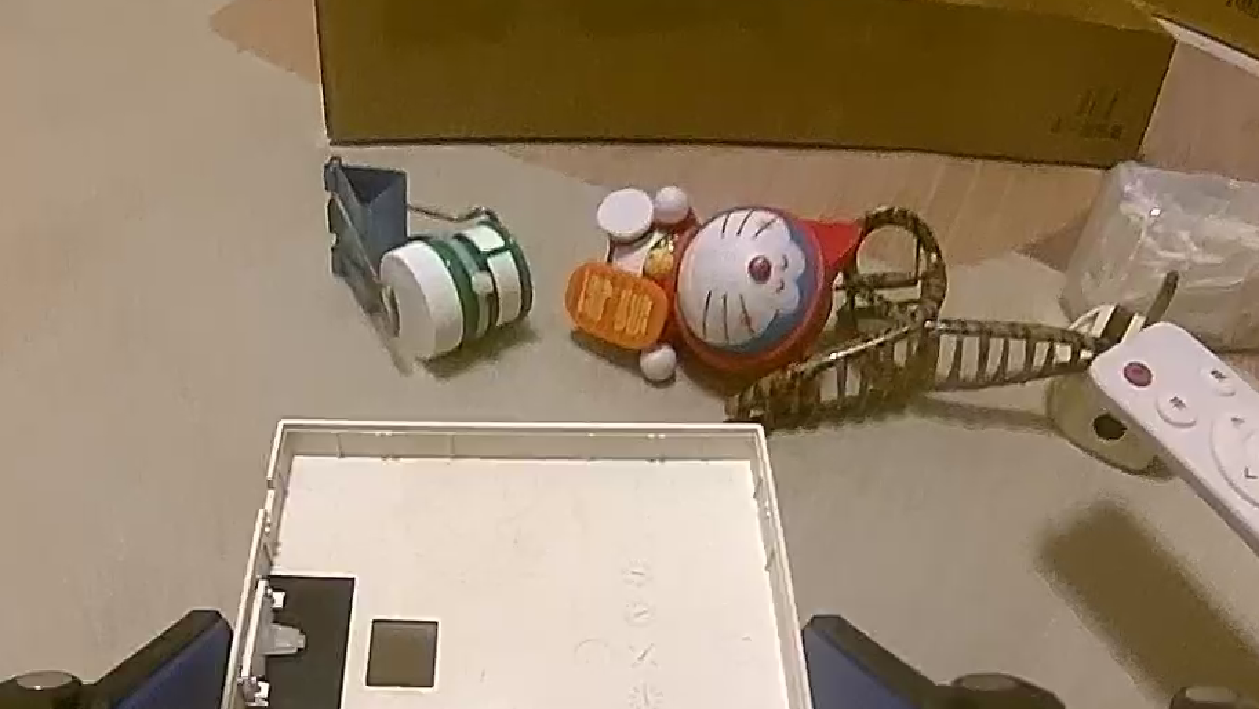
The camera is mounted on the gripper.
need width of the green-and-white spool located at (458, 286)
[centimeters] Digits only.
3.9
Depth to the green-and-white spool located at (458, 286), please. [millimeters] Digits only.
273
